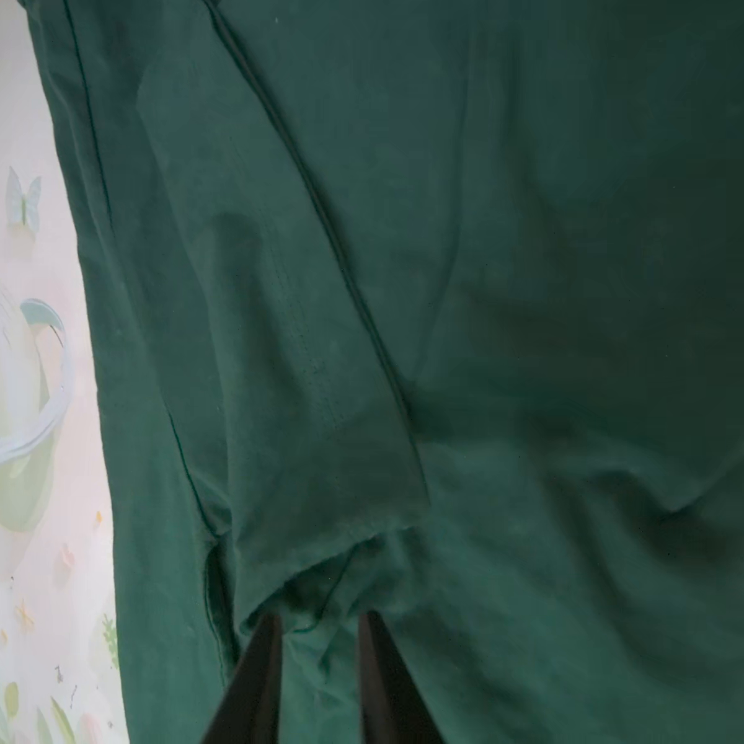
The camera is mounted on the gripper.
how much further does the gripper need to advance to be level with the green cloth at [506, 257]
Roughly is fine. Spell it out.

six centimetres

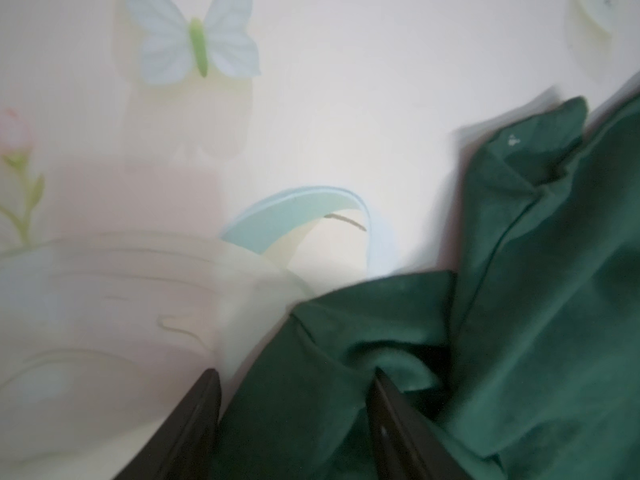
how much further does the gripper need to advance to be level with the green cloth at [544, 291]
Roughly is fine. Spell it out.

two centimetres

